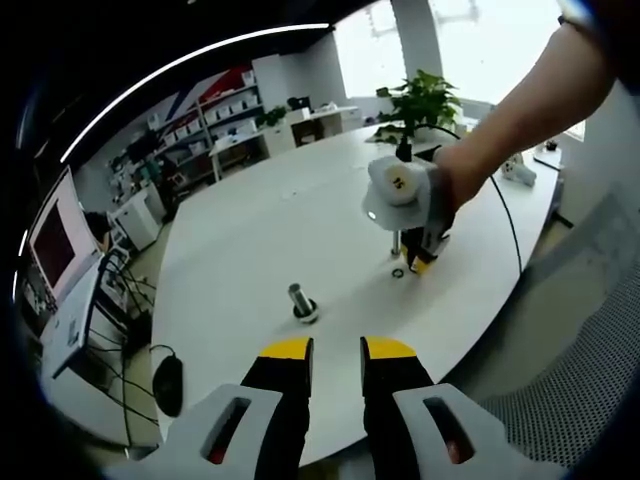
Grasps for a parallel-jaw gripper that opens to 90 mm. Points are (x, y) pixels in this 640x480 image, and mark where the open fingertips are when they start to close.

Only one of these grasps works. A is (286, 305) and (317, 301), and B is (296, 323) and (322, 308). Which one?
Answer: A

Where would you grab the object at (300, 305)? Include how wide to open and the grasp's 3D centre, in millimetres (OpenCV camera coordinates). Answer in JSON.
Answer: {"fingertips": [[289, 309], [314, 296]], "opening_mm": 39, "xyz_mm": [-43, 81, 278]}

